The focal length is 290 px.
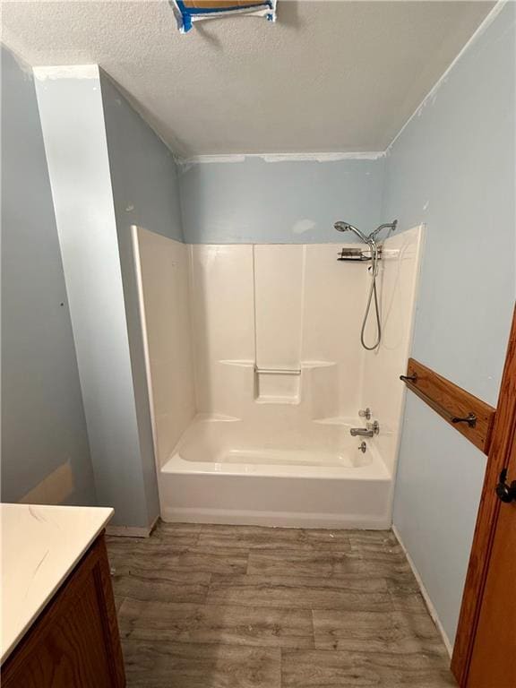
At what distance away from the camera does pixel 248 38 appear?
105cm

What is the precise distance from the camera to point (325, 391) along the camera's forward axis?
7.90 feet

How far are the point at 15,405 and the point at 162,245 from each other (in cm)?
115

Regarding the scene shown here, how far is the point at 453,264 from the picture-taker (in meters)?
1.15

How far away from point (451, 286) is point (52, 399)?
1833 millimetres

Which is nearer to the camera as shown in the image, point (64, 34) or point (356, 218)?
point (64, 34)

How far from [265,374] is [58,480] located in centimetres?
154

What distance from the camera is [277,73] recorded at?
4.06 ft

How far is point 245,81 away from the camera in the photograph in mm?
1288

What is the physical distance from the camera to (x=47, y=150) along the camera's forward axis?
131 cm

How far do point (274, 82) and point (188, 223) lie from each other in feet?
3.75

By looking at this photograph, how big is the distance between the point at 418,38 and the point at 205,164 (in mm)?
1449

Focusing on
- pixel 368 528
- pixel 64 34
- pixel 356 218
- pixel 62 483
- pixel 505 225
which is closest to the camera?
pixel 505 225

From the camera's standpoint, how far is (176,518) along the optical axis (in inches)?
73.2

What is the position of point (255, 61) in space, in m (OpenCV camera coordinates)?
(-0.01, -1.15, 1.17)

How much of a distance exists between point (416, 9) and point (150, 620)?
8.51 feet

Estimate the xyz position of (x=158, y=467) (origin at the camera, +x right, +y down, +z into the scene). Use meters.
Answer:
(-0.62, 0.77, 1.79)

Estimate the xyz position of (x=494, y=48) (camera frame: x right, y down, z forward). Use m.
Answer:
(0.78, -0.97, 0.94)

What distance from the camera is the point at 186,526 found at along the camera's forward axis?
1829mm

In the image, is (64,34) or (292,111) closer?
(64,34)

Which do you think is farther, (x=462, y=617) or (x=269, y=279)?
(x=269, y=279)

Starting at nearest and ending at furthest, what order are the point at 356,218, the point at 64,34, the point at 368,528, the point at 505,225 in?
1. the point at 505,225
2. the point at 64,34
3. the point at 368,528
4. the point at 356,218

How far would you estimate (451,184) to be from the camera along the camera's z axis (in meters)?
1.18
